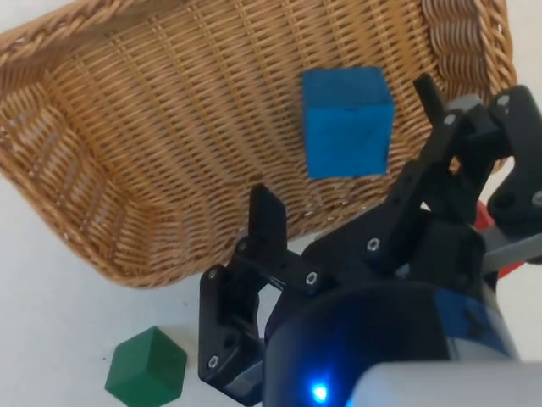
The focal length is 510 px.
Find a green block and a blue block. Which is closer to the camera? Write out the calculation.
Green block: at (146, 377), depth ≈ 45.1 cm
Blue block: at (349, 109), depth ≈ 28.7 cm
Comparison: 28.7 < 45.1
Closer to the camera: blue block
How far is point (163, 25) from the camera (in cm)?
31.4
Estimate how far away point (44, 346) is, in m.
0.50
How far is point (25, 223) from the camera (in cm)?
41.5
